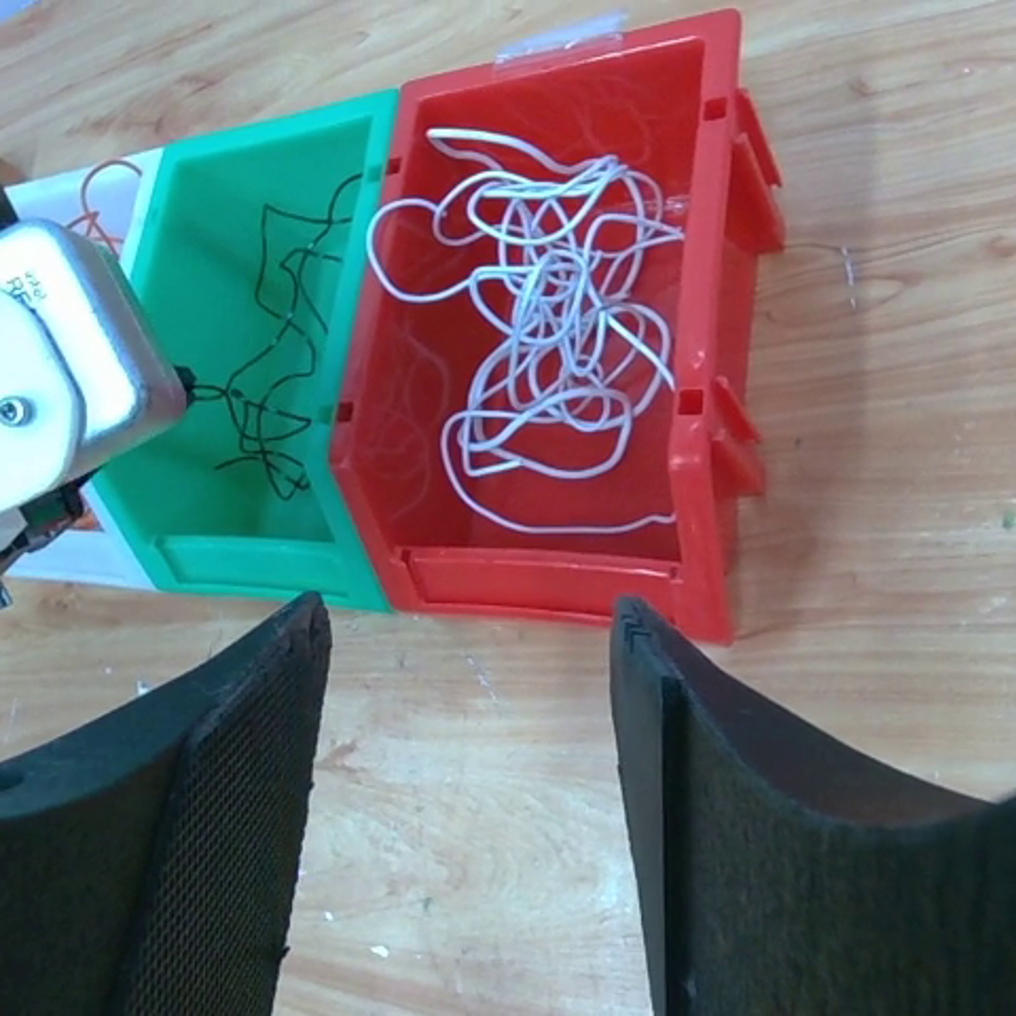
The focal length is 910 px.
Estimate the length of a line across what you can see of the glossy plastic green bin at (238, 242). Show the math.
Physical span ≈ 18.3 cm
Edges: (240, 596), (246, 126)
Span in the image = √((246 − 240)² + (596 − 126)²) = 470 px
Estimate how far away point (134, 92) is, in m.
0.547
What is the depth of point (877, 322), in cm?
29.9
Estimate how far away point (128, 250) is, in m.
0.371
